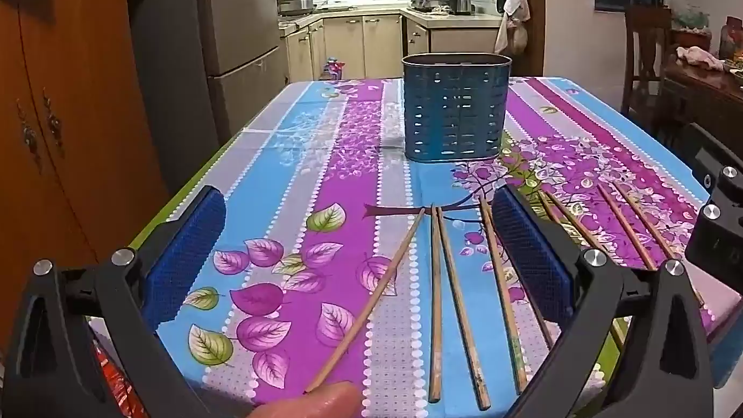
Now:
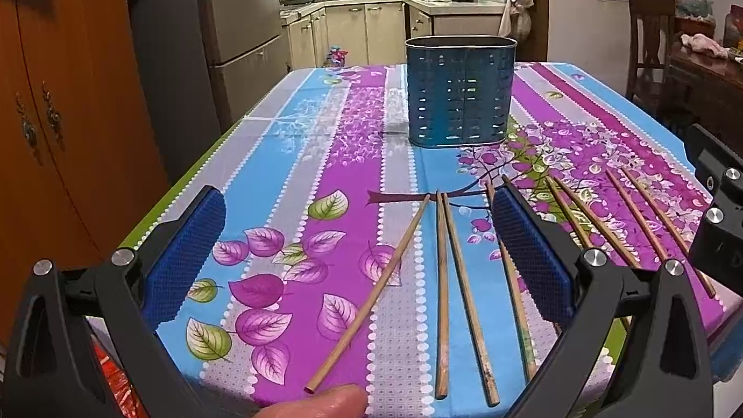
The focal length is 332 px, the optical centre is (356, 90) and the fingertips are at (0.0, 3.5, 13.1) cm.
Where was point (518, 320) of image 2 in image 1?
[509, 329]
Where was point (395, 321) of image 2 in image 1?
[390, 329]
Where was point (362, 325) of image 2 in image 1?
[359, 333]
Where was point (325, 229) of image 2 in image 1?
[323, 241]
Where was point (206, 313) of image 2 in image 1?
[208, 320]
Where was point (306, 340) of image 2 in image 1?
[305, 346]
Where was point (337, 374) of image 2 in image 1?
[335, 378]
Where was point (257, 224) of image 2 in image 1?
[257, 235]
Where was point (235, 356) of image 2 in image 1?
[237, 361]
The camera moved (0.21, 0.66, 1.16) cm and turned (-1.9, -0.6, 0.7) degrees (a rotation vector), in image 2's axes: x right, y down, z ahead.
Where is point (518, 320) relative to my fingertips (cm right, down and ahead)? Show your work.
Match in image 1: (509, 329)
Lens distortion: too large to triangulate
Depth ≈ 18.1 cm
Right of the camera ≈ 12.1 cm
Down from the camera ≈ 17.2 cm
From the fingertips = (right, down, depth) − fingertips = (12.1, 17.2, 18.1) − (0.0, 3.5, 13.1) = (12.1, 13.7, 5.0) cm
Between the fingers? no
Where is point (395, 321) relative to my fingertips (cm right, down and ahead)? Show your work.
Match in image 1: (390, 329)
Lens distortion: too large to triangulate
Depth ≈ 20.5 cm
Right of the camera ≈ 2.9 cm
Down from the camera ≈ 17.4 cm
From the fingertips = (right, down, depth) − fingertips = (2.9, 17.4, 20.5) − (0.0, 3.5, 13.1) = (2.9, 13.9, 7.4) cm
Between the fingers? no
